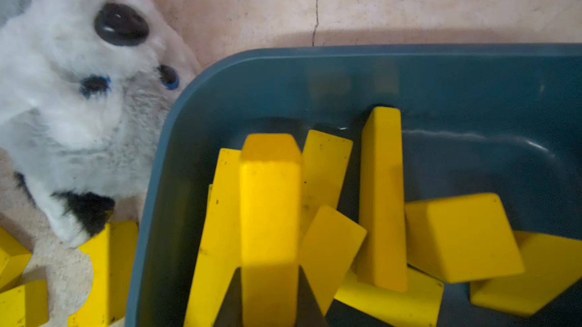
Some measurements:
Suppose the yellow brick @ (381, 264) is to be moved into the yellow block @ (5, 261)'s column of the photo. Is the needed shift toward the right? no
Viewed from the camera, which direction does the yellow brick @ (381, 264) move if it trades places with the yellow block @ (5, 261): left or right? left
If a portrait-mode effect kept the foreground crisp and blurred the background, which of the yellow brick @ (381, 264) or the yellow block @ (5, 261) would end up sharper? the yellow brick
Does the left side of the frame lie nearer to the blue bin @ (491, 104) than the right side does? no
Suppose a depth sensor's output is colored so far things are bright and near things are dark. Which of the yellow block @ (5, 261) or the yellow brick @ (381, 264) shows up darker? the yellow brick
